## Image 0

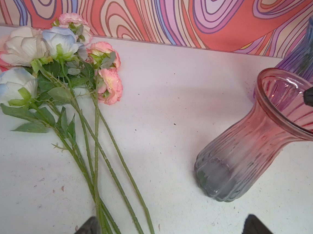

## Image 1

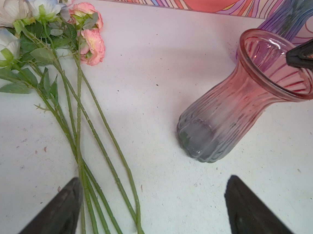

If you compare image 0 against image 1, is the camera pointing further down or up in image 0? up
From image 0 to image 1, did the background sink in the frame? no
